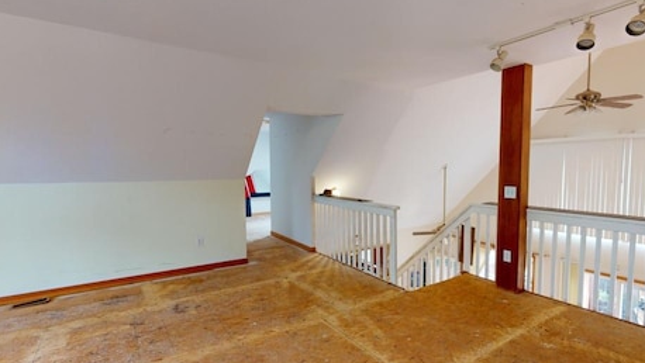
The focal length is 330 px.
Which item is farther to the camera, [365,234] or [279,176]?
[279,176]

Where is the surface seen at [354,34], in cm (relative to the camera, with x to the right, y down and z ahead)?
(26, -112, 253)

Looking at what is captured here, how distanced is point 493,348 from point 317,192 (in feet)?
11.1

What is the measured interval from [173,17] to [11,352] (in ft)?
8.59

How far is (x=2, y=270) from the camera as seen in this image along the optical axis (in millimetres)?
3552

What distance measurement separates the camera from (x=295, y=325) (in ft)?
8.70

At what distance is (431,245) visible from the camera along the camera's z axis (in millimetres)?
4294

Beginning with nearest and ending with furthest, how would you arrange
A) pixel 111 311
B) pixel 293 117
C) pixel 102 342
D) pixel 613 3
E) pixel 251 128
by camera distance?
1. pixel 613 3
2. pixel 102 342
3. pixel 111 311
4. pixel 251 128
5. pixel 293 117

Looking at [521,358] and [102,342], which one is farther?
[102,342]

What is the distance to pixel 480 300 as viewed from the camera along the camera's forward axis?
114 inches

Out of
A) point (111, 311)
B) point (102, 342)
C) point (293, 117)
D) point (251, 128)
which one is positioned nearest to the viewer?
point (102, 342)

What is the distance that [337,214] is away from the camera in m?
4.66

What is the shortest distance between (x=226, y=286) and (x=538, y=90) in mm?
5738

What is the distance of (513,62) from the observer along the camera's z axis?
9.66 ft

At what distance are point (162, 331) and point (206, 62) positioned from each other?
229 cm

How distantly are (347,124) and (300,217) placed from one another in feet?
5.81

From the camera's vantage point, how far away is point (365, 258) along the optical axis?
4.20m

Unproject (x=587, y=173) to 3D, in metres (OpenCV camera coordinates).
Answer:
(5.19, -0.15, 5.91)

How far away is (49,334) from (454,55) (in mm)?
4097

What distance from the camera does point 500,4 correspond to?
199cm

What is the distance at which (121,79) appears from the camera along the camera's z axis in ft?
9.84

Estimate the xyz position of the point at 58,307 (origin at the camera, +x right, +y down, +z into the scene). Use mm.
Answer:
(-2465, 1198, 3366)

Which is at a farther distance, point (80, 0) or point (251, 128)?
point (251, 128)
